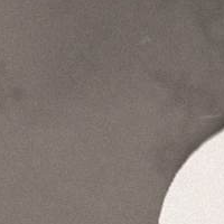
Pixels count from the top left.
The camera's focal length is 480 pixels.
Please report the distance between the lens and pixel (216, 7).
From the lens, pixel (216, 7) is about 13.9 cm away.
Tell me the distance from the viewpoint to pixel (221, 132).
From the viewpoint of this photo, pixel (221, 132) is 14.3 cm away.
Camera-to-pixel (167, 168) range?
The camera sees pixel (167, 168) at a depth of 15.4 cm.
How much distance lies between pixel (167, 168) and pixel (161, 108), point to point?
Measured in 3D, the distance from pixel (167, 168) to pixel (161, 108) is 1.9 cm.
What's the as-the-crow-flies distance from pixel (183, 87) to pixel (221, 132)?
Measured point to point, pixel (183, 87) and pixel (221, 132) are 1.8 cm apart.
